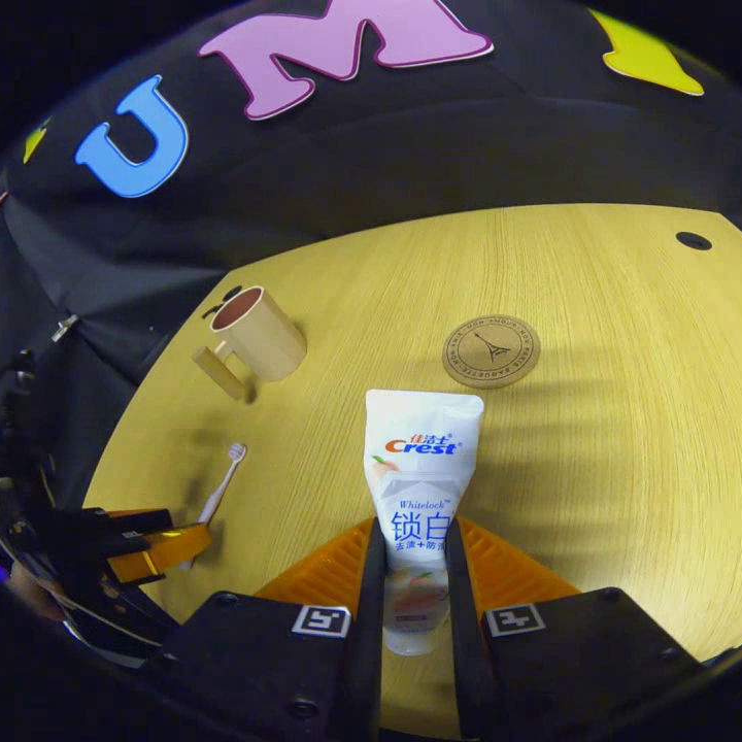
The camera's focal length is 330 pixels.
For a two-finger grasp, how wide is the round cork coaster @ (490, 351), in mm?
roughly 96mm
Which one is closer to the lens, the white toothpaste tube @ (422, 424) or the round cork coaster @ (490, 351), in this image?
the white toothpaste tube
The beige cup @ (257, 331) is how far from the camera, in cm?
roughly 34.0cm
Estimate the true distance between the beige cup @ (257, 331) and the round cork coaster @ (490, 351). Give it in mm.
roughly 253mm
